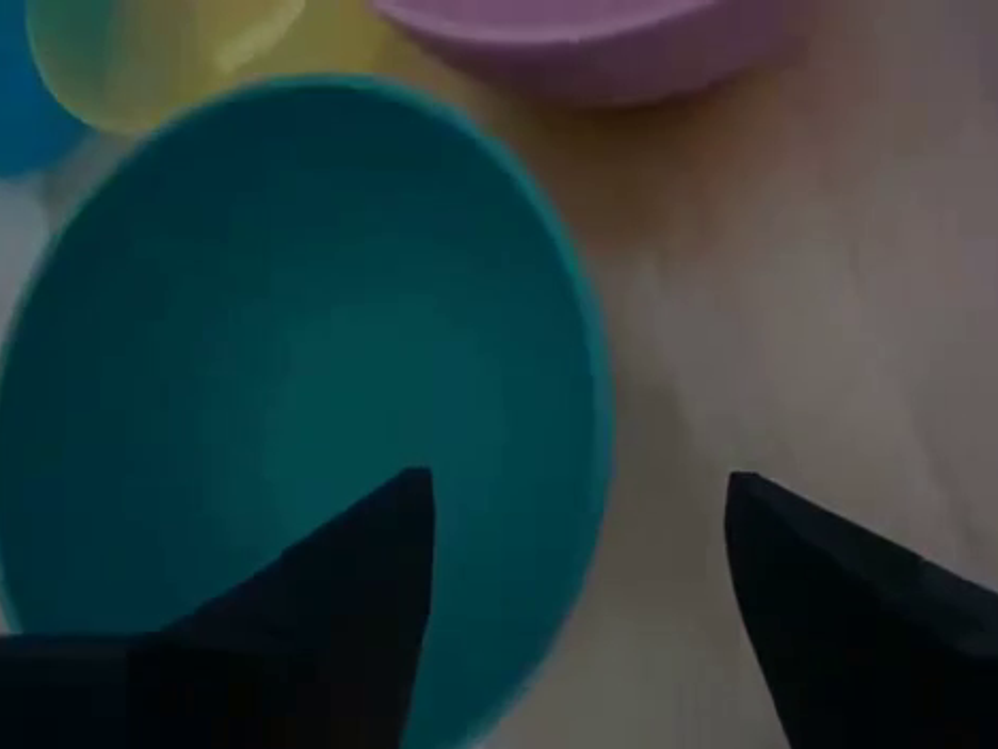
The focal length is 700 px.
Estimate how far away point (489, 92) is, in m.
0.216
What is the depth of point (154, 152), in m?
0.170
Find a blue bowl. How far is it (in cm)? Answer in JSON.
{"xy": [310, 321], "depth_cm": 19.8}
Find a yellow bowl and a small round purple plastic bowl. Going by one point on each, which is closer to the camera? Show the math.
Yellow bowl: at (139, 56), depth ≈ 26.7 cm
Small round purple plastic bowl: at (578, 52), depth ≈ 13.2 cm
Comparison: 13.2 < 26.7
Closer to the camera: small round purple plastic bowl
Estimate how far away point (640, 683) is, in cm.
17.9
